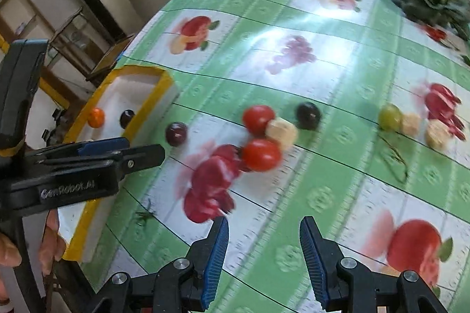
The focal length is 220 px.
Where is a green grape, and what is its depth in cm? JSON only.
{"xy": [390, 117], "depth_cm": 17.5}
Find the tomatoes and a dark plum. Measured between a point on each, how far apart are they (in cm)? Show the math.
Tomatoes: pixel (261, 153), depth: about 18.6 cm
Dark plum: pixel (176, 134), depth: about 22.9 cm
Gap across the image: about 10.0 cm
Depth gap = 22.9 - 18.6 = 4.3 cm
Straight-line distance = sqrt(gap across the image^2 + depth gap^2) = sqrt(10.0^2 + 4.3^2) = 10.9 cm
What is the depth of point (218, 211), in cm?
20.2
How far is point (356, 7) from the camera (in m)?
0.28
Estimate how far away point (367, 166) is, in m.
0.18
